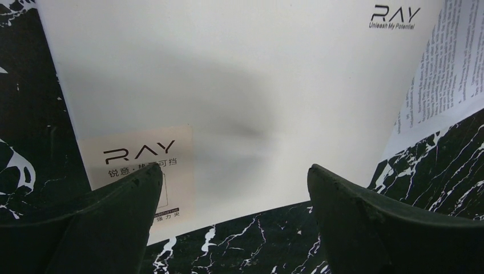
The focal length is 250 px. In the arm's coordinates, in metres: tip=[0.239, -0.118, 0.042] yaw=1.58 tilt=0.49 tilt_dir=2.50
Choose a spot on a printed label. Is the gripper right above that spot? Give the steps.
Printed label: at (116, 154)
Spot straight below the gripper: (222, 147)
Offset right in the picture ≈ -0.067 m
Offset up in the picture ≈ 0.007 m, ignoring height (the point only appears below the landing spot because of the viewpoint)
Picture right, in the arm's axes = (cos(yaw), sin(yaw)) = (cos(1.58), sin(1.58)) = (-0.009, 1.000)
Picture up, in the arm's axes = (-sin(yaw), cos(yaw)) = (-1.000, -0.009)
Move = offset right × picture right + offset up × picture up = -0.067 × (-0.009, 1.000) + 0.007 × (-1.000, -0.009) = (-0.006, -0.067) m
Target = tip + move = (0.239, -0.118) + (-0.006, -0.067) = (0.233, -0.185) m
Distance to move = √((-0.006)² + (-0.067)²) = 0.067 m
Lined up (within 0.02 m)? 0.067 ≥ 0.02, so no
